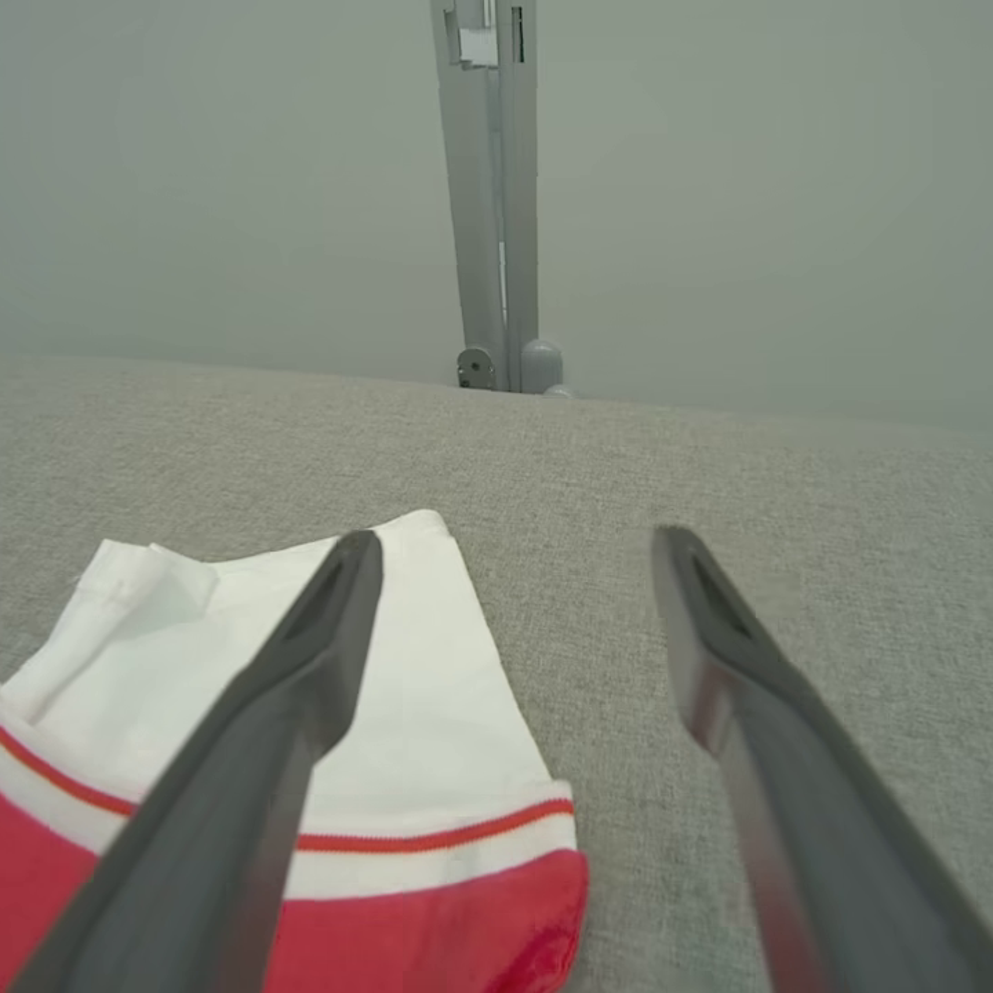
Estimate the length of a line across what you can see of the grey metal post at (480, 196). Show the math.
Physical size ≈ 7.2 cm
Endpoints: (450, 199), (536, 193)
Size in pixels = √((536 − 450)² + (199 − 193)²) = 86 px
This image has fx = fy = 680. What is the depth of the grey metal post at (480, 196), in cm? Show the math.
Depth = focal length × physical size / size in pixels = 680 × 7.2 / 86 = 56.9 cm
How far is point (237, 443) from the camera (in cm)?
30.5
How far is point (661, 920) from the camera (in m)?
0.149
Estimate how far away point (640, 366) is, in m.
0.634
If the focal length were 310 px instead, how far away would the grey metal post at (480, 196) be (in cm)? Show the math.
Depth = focal length × physical size / size in pixels = 310 × 7.2 / 86 = 26.0 cm
